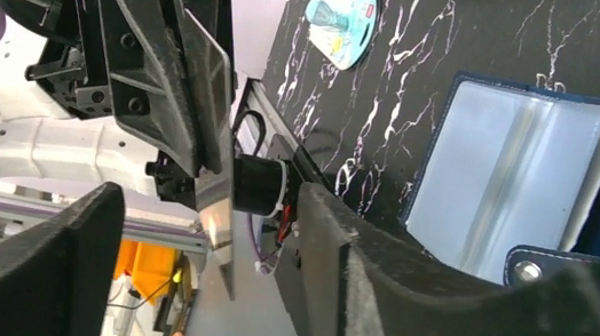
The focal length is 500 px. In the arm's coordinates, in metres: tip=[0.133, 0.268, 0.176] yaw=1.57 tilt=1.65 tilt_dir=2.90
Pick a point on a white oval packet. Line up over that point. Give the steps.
White oval packet: at (341, 14)
Where the gripper would land: (518, 264)
Error right in the image ≈ -0.048 m
Error up in the image ≈ 0.365 m
Image right, in the arm's axes = (cos(yaw), sin(yaw)) = (cos(1.57), sin(1.57)) = (0.001, 1.000)
Image up, in the arm's axes = (-sin(yaw), cos(yaw)) = (-1.000, 0.001)
Move = error right × image right + error up × image up = -0.048 × (0.001, 1.000) + 0.365 × (-1.000, 0.001) = (-0.365, -0.048) m
Goal = tip + move = (0.133, 0.268) + (-0.365, -0.048) = (-0.232, 0.220) m
Distance to move = √((-0.365)² + (-0.048)²) = 0.368 m
Lined up to begin with (within 0.02 m)? 0.368 ≥ 0.02, so no
